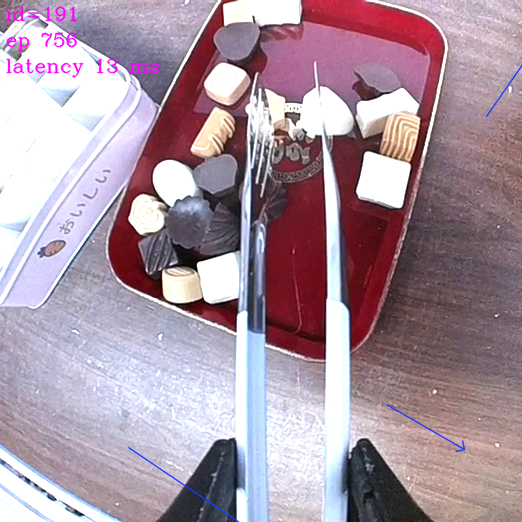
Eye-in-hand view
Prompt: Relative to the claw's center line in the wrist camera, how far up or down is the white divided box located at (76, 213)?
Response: 1.1 in up

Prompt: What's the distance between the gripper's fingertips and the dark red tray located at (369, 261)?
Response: about 5.5 in

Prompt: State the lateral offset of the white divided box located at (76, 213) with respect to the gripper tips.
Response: 5.4 in left

